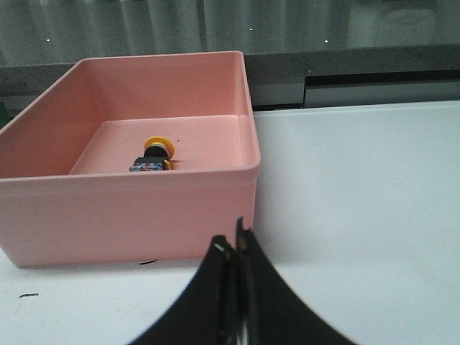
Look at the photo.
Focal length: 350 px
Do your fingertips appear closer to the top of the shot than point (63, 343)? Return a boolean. True.
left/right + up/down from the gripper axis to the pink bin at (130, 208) Left 0.081 meters, down 0.061 meters.
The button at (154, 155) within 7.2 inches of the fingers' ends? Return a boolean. False
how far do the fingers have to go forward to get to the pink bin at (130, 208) 0.153 meters.
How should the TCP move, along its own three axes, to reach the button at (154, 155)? Left 0.092 meters, down 0.067 meters, forward 0.300 meters.
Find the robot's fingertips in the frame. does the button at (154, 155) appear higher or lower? Higher.
